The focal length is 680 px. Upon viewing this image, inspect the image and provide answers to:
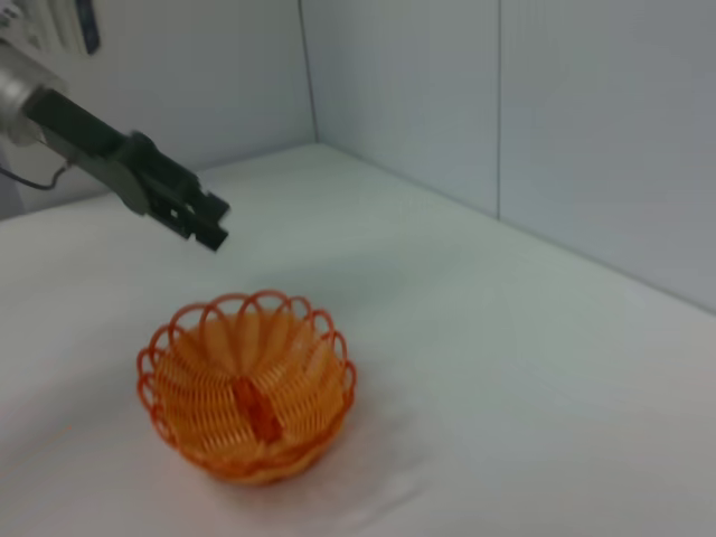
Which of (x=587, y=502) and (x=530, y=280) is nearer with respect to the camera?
(x=587, y=502)

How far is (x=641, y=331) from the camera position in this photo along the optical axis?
0.477 meters

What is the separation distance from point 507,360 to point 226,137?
0.601 metres

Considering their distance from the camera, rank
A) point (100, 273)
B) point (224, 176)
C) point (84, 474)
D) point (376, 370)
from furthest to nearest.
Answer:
point (224, 176) > point (100, 273) > point (376, 370) > point (84, 474)

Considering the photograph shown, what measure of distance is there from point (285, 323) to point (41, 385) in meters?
0.187

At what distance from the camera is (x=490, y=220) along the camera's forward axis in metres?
0.676

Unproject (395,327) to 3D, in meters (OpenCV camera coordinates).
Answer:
(0.023, 0.044, 0.516)

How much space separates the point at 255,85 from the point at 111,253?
0.345m

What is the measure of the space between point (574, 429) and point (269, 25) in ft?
2.305

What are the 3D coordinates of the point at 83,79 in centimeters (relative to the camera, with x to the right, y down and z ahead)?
(-34.0, -22.9, 82.3)

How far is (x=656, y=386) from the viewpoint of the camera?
0.424m

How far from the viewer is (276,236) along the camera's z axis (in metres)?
0.693

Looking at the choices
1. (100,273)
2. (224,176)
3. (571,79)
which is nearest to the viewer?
(571,79)

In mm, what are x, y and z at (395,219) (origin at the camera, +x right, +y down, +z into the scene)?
(31, -52, 703)

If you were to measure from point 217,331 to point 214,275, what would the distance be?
0.556 ft

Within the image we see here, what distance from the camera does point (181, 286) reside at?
24.13 inches

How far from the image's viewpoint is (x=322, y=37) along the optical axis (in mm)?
890

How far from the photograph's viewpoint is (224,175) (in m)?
0.895

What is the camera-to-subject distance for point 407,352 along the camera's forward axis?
0.483 meters

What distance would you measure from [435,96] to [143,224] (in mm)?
351

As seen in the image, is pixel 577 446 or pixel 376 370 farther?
pixel 376 370

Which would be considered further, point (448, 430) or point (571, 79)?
point (571, 79)

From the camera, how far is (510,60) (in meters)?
0.594
